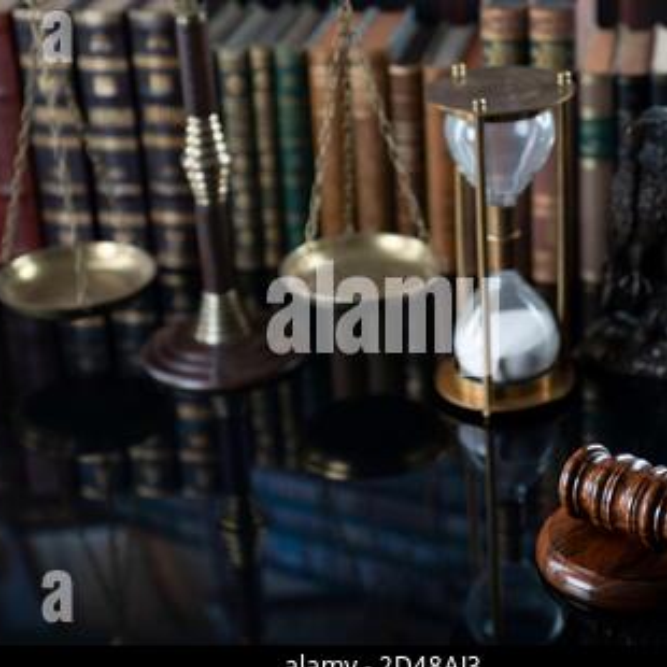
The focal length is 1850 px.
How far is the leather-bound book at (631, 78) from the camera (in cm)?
229.9
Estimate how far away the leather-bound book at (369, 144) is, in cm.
244.5
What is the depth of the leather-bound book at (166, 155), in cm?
247.1
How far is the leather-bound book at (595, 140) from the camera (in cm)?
235.6
